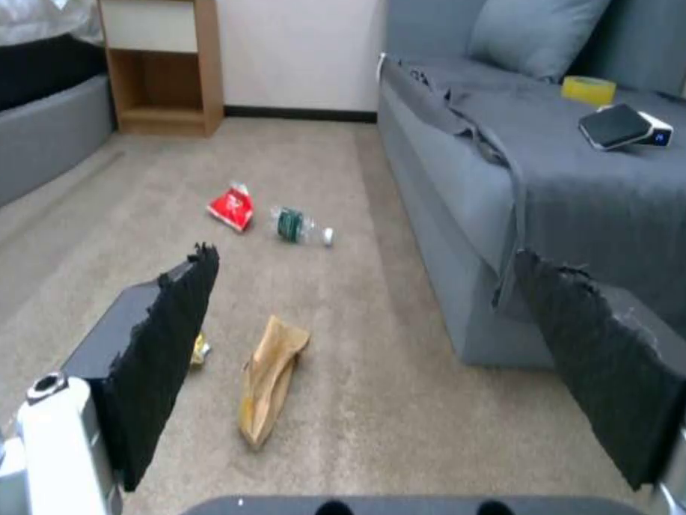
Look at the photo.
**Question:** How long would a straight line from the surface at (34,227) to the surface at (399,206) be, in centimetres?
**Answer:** 105.2 centimetres

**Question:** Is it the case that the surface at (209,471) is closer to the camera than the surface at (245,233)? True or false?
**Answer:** true

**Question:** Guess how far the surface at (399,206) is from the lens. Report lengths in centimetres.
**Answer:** 120.6 centimetres

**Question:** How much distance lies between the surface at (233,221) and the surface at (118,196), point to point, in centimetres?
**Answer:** 42.7 centimetres

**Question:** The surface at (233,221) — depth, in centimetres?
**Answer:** 102.3 centimetres

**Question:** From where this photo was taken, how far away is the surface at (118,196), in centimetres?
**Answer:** 114.6 centimetres

